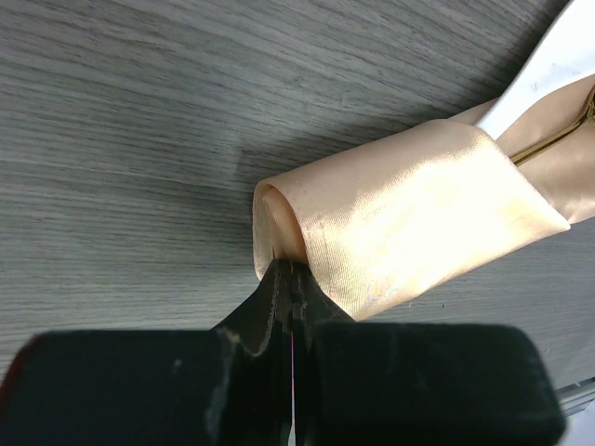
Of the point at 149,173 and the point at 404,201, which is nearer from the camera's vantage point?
the point at 149,173

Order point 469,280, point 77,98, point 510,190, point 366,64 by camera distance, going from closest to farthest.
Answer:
point 77,98
point 366,64
point 510,190
point 469,280

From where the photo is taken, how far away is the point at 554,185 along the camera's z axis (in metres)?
0.186

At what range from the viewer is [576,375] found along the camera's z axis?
0.524 m

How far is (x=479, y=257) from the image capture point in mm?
170

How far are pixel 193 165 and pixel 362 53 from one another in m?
0.067

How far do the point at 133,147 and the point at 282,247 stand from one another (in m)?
0.057

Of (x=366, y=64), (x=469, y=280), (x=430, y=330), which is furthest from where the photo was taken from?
(x=469, y=280)

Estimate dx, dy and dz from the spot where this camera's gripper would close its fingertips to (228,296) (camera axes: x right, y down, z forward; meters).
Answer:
(-0.026, 0.012, 0.003)

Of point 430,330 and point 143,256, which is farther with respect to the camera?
point 143,256

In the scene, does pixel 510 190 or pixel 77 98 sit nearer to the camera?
pixel 77 98

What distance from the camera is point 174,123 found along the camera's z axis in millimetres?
108

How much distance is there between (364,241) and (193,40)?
3.33 inches

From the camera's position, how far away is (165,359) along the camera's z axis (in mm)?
32

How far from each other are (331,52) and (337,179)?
0.041m

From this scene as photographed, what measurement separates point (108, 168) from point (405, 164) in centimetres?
9.9

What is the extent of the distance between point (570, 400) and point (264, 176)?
739 mm

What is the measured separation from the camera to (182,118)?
108mm

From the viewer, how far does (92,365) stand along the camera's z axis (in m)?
0.032

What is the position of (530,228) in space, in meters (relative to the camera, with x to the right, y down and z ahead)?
(0.111, 0.001, 0.173)

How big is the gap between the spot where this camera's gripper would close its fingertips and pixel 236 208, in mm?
35

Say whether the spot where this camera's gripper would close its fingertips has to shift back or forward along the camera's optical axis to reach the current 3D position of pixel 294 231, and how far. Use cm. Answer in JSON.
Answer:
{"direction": "back", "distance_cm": 2.6}

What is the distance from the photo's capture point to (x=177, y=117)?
0.107 m

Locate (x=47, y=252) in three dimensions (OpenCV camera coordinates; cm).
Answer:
(-7.7, 0.8, 11.1)

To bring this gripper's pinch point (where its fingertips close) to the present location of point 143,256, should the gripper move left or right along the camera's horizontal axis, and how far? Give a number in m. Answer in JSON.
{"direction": "left", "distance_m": 0.050}

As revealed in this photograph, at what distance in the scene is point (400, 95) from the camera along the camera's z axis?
13.7 centimetres

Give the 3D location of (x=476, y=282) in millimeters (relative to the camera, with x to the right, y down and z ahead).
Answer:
(119, 39, 242)
